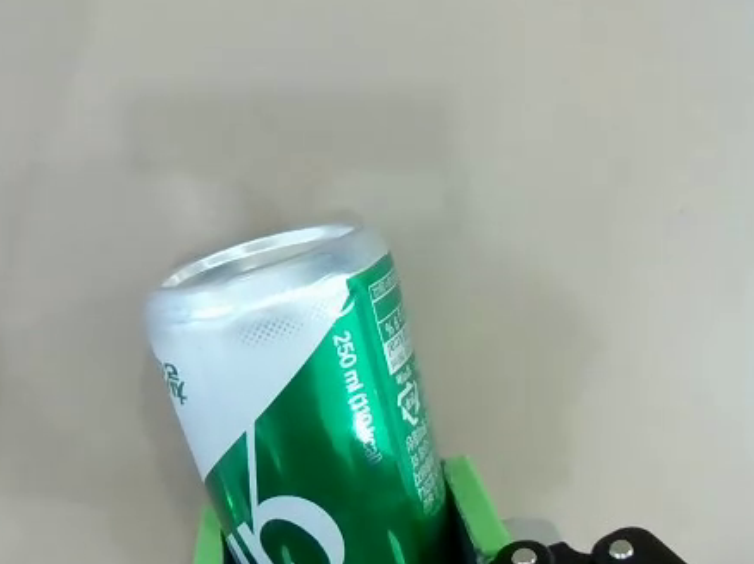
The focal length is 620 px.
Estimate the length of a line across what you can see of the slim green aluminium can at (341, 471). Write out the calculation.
True size ≈ 4.2 cm
Edge pixels: (212, 501), (434, 450)
Apparent size = √((434 − 212)² + (501 − 450)²) = 228 px
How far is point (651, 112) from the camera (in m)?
0.142
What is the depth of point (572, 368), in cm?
16.0
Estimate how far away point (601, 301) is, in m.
0.156
